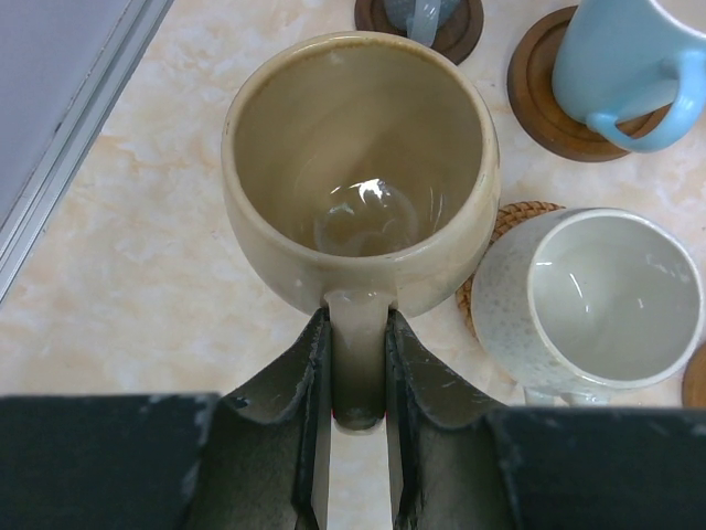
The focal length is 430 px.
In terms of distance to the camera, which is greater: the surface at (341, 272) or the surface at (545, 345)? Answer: The surface at (545, 345)
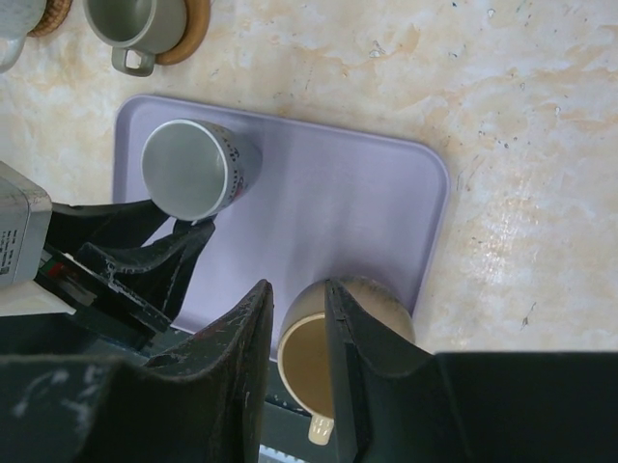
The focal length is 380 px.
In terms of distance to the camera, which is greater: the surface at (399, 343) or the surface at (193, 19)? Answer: The surface at (193, 19)
